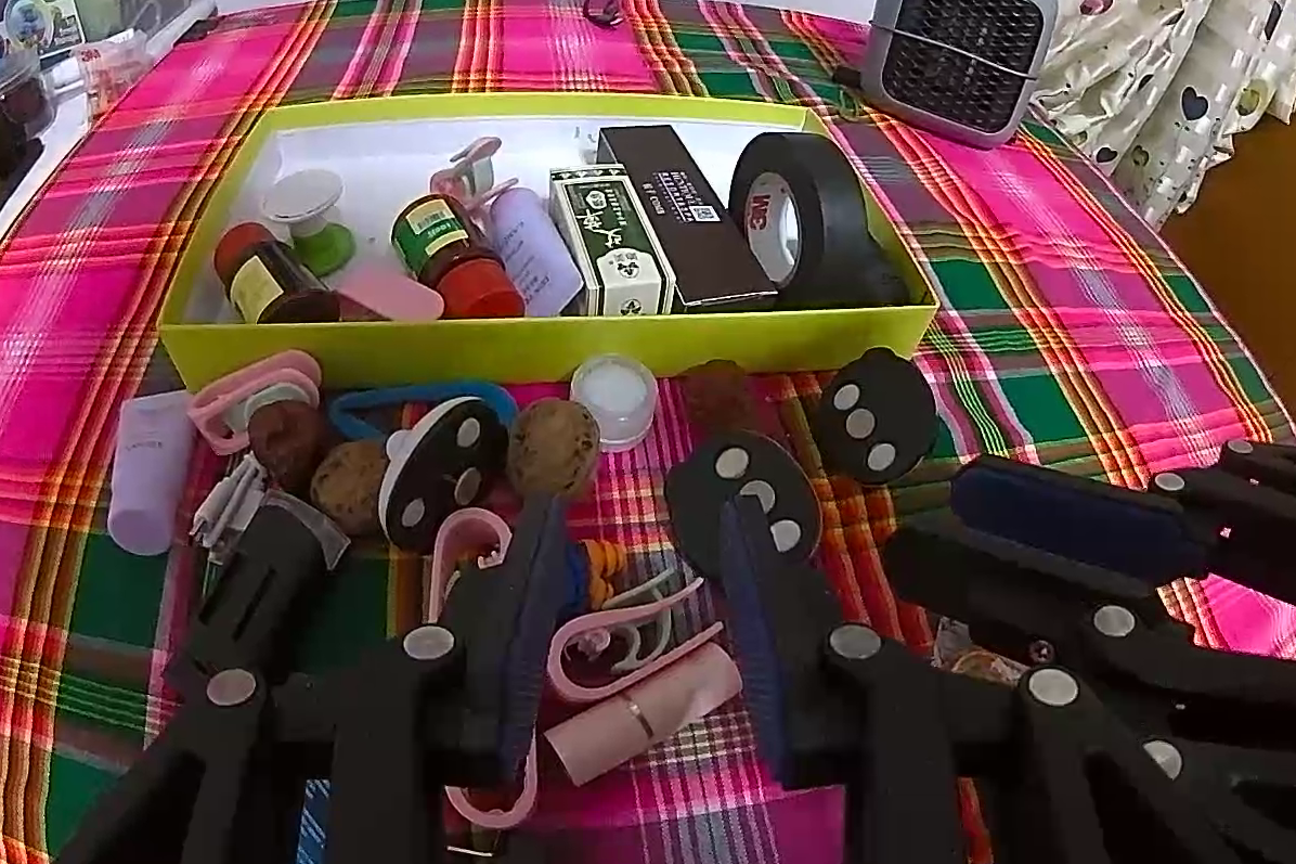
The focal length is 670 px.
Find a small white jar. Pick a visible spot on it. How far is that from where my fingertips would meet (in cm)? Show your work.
Where the fingertips would meet: at (644, 513), depth ≈ 13.1 cm
Small white jar: at (613, 397), depth ≈ 20.4 cm
Forward = object depth - fingertip depth = 20.4 - 13.1 = 7.3 cm
Right of the fingertips ≈ -0.9 cm
Down from the fingertips ≈ -1.7 cm
Distance = √(forward² + right² + down²) = √(7.3² + (-0.9)² + (-1.7)²) = 7.5 cm
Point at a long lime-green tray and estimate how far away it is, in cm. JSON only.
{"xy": [543, 338], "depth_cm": 20.5}
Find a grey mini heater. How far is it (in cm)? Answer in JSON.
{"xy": [960, 50], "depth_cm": 36.4}
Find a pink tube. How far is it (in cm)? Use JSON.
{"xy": [640, 713], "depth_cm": 14.2}
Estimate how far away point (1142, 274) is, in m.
0.340
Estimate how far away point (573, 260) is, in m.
0.224
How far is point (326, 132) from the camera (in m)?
0.288
